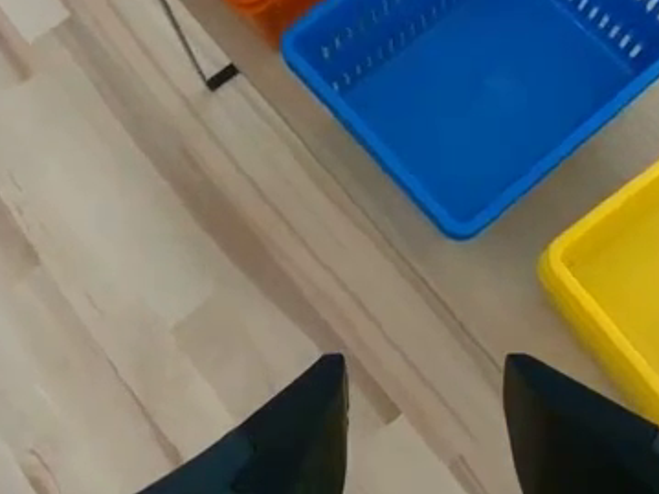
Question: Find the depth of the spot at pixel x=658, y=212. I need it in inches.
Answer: 10.5 in

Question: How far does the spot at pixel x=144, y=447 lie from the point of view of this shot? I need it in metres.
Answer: 0.427 m

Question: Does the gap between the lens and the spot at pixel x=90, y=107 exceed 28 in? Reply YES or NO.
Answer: NO

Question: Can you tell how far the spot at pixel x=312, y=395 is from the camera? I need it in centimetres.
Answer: 8.6 cm

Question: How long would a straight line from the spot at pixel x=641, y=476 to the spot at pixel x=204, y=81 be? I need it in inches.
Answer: 18.9 in

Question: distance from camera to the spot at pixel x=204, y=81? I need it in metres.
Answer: 0.495 m

